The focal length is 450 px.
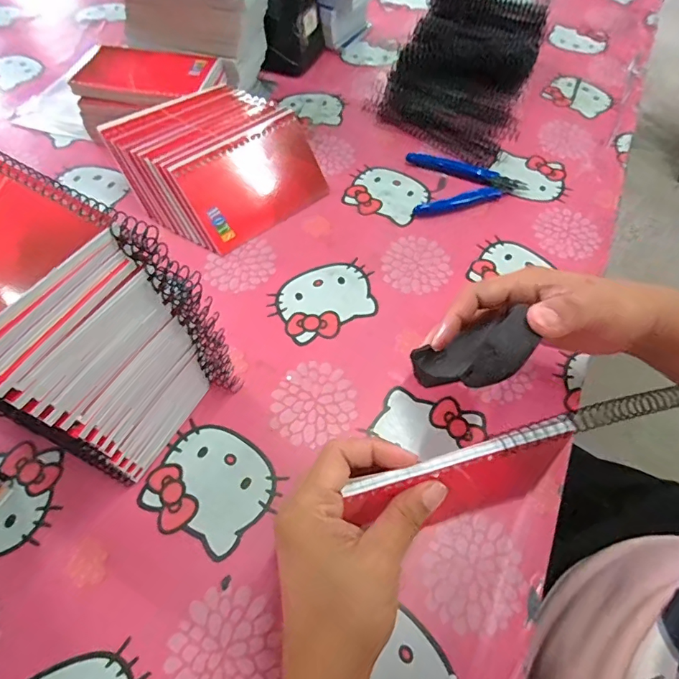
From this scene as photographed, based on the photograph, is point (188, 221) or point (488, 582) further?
point (188, 221)

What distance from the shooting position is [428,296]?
387mm

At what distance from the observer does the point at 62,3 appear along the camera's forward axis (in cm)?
63.3

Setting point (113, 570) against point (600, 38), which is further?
point (600, 38)

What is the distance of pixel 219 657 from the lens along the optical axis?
0.252 m

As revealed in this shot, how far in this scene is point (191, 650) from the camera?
0.832 ft

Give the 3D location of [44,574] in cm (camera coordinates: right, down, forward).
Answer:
(-17.7, 14.1, 26.9)

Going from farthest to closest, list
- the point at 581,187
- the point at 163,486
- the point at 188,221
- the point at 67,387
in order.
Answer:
the point at 581,187, the point at 188,221, the point at 163,486, the point at 67,387

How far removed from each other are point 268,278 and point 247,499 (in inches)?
7.38

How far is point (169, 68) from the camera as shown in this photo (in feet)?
1.568

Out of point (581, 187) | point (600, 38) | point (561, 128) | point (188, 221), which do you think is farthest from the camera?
point (600, 38)

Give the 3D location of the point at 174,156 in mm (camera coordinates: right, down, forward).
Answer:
(-144, -160, 390)

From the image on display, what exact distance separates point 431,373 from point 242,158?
0.858ft

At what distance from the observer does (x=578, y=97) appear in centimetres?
55.1

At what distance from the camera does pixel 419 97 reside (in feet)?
1.709

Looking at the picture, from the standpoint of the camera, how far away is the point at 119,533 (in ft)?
0.929

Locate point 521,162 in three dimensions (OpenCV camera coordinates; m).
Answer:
(0.197, -0.191, 0.485)

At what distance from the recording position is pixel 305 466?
12.24 inches

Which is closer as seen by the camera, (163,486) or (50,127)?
(163,486)

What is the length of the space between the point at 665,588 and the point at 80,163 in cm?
61.8

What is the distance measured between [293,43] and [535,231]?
14.43 inches

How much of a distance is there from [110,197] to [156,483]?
303 millimetres
